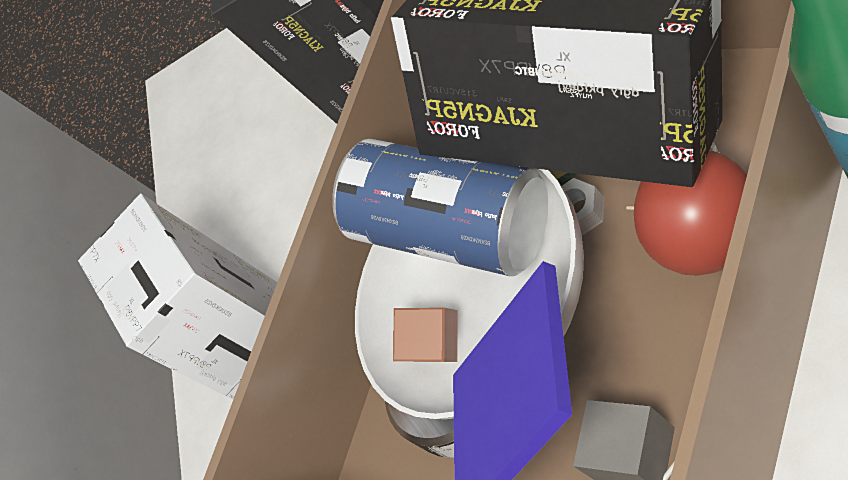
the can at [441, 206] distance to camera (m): 0.691
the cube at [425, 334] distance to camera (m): 0.723
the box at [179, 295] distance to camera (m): 0.725
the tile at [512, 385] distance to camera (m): 0.613
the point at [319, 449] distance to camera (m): 0.788
